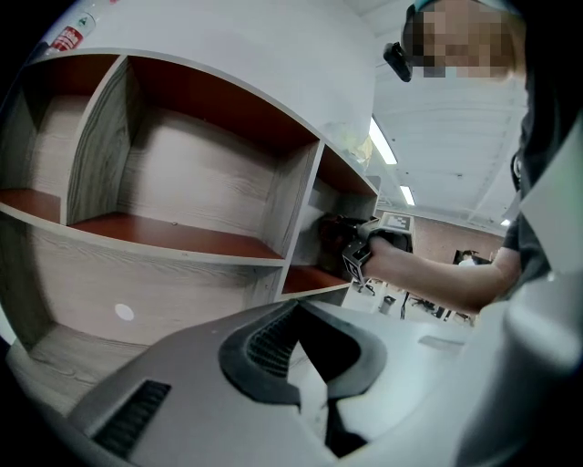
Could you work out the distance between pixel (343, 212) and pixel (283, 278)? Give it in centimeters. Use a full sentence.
The distance separating pixel (343, 212) and pixel (283, 278) is roughly 32.1 centimeters.

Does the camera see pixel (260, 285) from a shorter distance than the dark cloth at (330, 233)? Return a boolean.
true

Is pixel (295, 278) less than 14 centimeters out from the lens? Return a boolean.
false

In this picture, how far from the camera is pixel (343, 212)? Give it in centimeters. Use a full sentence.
Relative to the camera, pixel (343, 212) sits at a depth of 44.0 centimeters.

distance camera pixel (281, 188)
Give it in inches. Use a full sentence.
Pixel (281, 188) appears at a camera distance of 10.4 inches.

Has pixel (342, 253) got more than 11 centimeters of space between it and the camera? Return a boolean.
true

